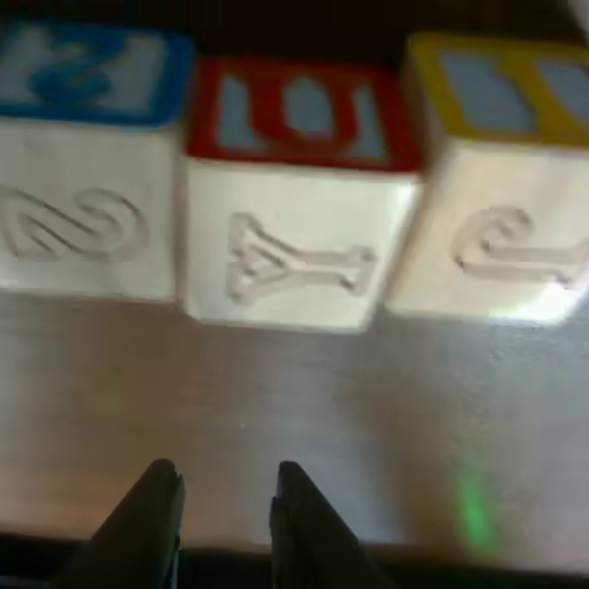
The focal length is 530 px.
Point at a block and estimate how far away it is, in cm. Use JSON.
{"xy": [560, 161], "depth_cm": 6.1}
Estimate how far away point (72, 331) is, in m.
0.14
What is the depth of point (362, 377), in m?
0.15
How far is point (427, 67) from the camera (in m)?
0.07
